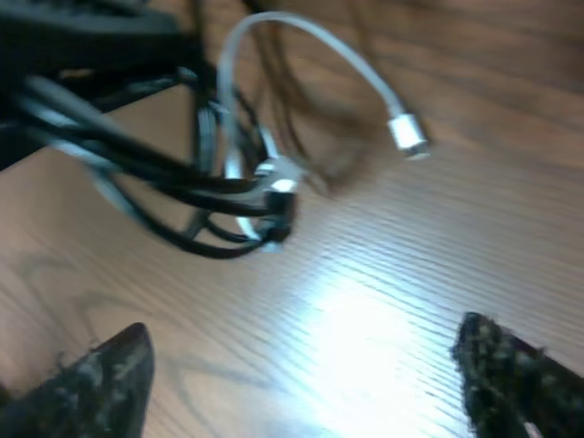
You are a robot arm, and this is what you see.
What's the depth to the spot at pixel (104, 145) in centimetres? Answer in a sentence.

The z-distance from the camera to the spot at pixel (104, 145) is 11 cm.

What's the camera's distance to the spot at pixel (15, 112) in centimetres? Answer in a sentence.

The spot at pixel (15, 112) lies at roughly 9 cm from the camera.

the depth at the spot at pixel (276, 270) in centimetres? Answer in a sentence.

Looking through the camera, the spot at pixel (276, 270) is about 25 cm away.

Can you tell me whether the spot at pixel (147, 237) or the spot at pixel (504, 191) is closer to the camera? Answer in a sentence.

Between the spot at pixel (147, 237) and the spot at pixel (504, 191), the one closer to the camera is the spot at pixel (504, 191).

